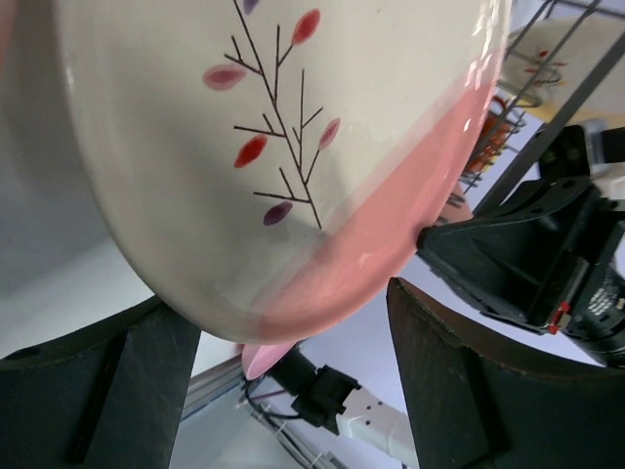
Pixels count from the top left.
> is the point at 606,31 nearer to camera compared to the point at 550,259
no
> I'd like the distance from the camera to the point at 354,372.
90.3 cm or so.
> i need the depth for the point at 80,369
7.0 cm, roughly.
> Along the viewing direction, how far away is the point at 477,288?
It's about 22.5 cm away.
